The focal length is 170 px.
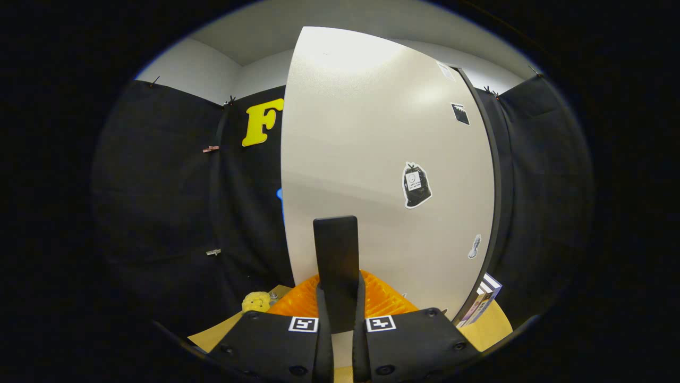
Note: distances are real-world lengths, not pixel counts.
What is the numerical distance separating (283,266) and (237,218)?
36.3 centimetres

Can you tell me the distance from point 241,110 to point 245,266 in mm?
1019

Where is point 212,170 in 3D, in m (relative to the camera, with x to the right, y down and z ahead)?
(-0.713, -0.174, 0.739)

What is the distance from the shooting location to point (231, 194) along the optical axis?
77.4cm

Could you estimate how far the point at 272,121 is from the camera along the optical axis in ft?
2.471

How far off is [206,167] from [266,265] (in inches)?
26.79

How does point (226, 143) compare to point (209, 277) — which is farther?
point (226, 143)

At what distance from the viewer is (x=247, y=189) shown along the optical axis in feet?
2.539

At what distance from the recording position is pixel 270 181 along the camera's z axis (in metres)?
0.760

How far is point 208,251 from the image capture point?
25.69 inches

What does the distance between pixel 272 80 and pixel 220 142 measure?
21.79 inches

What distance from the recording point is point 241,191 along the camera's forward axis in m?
0.769

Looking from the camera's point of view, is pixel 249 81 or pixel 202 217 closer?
pixel 202 217

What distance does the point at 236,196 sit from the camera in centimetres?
76.9

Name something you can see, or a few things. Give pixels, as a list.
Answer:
- tabletop [212,334]
- shoe cabinet door [372,159]

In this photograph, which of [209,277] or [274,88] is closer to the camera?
[209,277]

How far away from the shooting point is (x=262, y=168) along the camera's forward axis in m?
0.764

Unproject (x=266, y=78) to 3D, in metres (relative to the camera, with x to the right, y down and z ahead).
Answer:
(-0.505, -0.896, 0.789)
